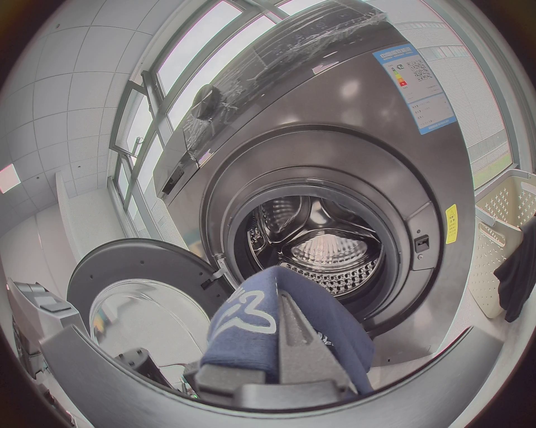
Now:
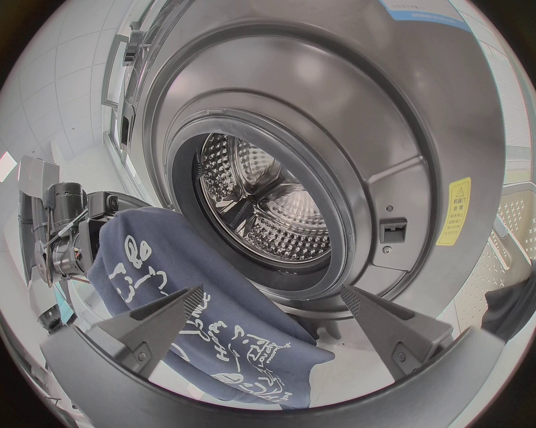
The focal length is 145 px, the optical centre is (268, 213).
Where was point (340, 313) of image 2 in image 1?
[389, 323]
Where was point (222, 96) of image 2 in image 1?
[319, 170]
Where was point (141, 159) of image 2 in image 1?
[193, 208]
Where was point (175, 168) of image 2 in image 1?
[242, 219]
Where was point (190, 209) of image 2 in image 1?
[239, 258]
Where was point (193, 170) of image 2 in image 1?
[247, 222]
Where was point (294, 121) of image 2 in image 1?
[368, 190]
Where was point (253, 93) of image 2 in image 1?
[344, 172]
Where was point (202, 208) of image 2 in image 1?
[246, 256]
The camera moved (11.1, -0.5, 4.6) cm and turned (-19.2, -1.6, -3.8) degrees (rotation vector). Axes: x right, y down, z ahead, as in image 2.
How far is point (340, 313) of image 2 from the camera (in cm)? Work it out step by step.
Match in image 1: (389, 323)
Lens distortion: too large to triangulate
Estimated depth ≈ 19.3 cm
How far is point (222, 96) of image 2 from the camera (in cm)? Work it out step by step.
Match in image 1: (319, 170)
Lens distortion: too large to triangulate
Estimated depth ≈ 9.8 cm
